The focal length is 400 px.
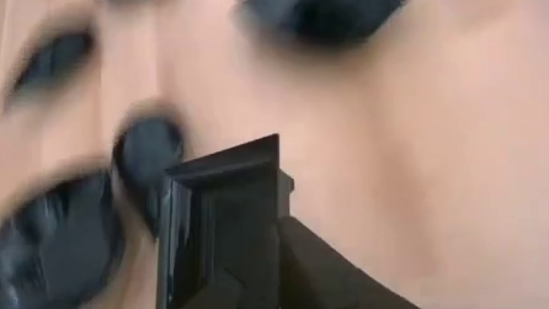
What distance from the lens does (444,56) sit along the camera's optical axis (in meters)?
0.25

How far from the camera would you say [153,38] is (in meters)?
0.29

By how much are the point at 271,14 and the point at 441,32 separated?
10.7 cm

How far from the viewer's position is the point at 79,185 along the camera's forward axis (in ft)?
0.77

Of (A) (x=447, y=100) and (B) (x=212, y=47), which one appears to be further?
(B) (x=212, y=47)

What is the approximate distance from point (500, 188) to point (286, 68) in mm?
142

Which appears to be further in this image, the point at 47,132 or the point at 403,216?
the point at 47,132

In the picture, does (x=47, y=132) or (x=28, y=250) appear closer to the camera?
(x=28, y=250)

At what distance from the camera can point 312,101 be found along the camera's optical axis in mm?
254

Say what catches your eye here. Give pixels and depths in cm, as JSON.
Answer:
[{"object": "square plate", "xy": [217, 225], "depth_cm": 13.5}]

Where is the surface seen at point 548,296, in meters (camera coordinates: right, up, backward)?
(0.129, -0.067, -0.198)

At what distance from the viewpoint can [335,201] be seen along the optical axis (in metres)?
0.23

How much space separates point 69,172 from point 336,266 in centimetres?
23.2

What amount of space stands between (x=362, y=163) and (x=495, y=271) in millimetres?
84

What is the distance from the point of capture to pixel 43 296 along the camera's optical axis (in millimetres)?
209

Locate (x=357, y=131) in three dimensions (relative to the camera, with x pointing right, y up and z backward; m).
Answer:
(0.048, 0.014, -0.242)

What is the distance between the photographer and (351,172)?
233 mm

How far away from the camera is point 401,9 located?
272 mm
